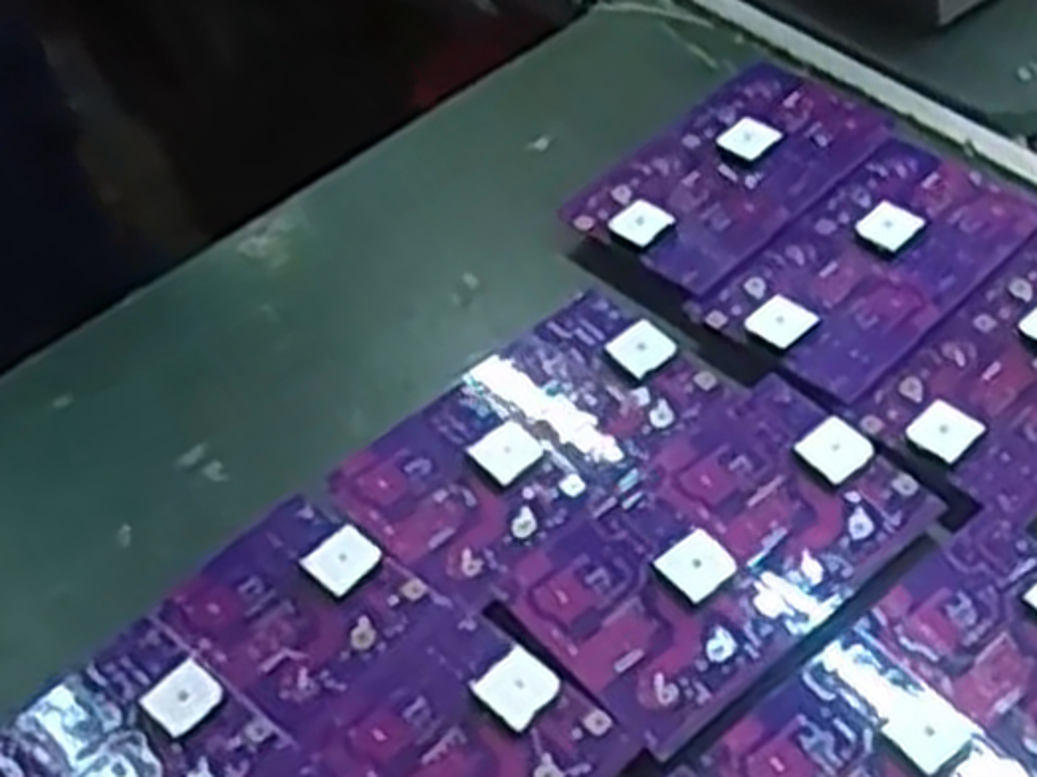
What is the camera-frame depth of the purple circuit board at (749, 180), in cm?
100.8
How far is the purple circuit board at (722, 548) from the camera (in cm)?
79.5
